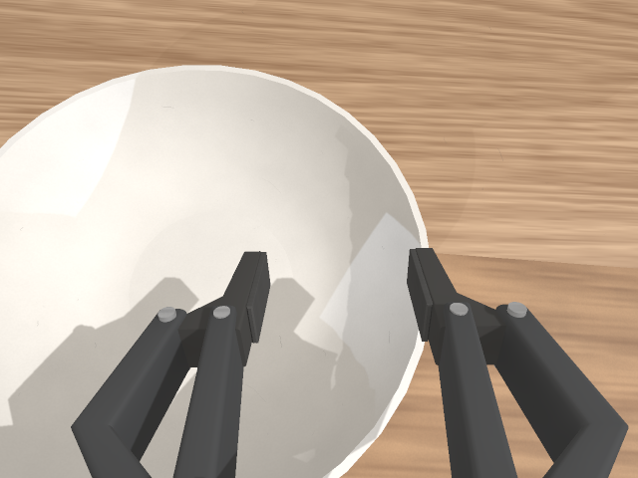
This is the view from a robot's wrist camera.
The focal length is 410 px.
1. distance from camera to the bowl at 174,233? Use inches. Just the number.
7.9
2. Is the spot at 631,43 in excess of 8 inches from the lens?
Yep
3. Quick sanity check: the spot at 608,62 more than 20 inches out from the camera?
Nope
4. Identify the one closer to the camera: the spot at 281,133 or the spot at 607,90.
spot at 281,133
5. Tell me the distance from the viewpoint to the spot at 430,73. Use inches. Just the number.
10.0
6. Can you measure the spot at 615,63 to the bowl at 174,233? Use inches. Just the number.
11.7
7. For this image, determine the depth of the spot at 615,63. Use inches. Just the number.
10.5
